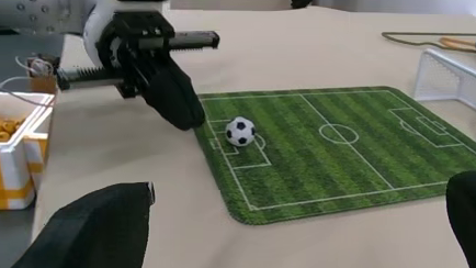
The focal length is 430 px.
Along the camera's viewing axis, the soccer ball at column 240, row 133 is 32 centimeters out.
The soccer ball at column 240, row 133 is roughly 2 centimeters across.
